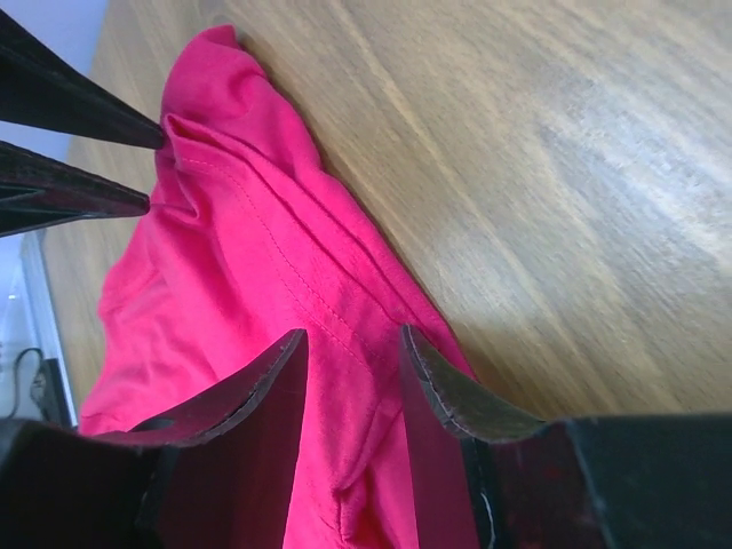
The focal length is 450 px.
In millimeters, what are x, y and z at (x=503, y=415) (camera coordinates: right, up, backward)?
(23, -23, -75)

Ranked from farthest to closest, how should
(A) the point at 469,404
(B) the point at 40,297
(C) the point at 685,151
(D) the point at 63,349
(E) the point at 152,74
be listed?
(B) the point at 40,297
(D) the point at 63,349
(E) the point at 152,74
(C) the point at 685,151
(A) the point at 469,404

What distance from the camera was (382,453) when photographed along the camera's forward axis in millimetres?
157

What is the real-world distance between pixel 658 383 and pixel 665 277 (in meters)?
0.025

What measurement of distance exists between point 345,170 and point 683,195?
112 millimetres

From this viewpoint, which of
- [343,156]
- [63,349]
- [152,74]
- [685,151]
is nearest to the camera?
[685,151]

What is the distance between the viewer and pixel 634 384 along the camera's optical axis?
110mm

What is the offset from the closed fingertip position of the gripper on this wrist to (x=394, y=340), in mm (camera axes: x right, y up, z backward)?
(14, -2, -7)

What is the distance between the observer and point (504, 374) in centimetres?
13.4

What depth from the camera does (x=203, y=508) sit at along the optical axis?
59 mm

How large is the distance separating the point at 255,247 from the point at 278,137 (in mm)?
47

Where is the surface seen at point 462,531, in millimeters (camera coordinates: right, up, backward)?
(13, -36, -63)

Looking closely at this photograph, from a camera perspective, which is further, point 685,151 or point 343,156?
point 343,156

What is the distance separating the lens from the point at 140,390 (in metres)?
0.300

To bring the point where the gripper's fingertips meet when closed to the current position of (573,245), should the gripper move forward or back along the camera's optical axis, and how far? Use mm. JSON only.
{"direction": "back", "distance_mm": 30}

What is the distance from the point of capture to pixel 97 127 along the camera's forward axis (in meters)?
0.195

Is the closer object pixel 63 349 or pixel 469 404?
pixel 469 404

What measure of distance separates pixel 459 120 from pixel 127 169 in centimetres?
28.8

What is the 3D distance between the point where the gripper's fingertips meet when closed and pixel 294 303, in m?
0.035

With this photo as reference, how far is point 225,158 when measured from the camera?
7.61 inches

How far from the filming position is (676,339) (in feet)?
0.341

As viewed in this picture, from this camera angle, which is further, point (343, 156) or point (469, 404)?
point (343, 156)

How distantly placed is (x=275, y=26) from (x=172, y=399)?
0.218m

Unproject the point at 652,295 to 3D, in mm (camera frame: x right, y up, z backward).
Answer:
(68, -4, -107)

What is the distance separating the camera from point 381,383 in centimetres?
15.5

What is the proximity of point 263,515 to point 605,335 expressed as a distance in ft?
0.299

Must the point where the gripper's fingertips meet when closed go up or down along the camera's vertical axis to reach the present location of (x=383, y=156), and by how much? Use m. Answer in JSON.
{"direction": "up", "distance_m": 0.063}
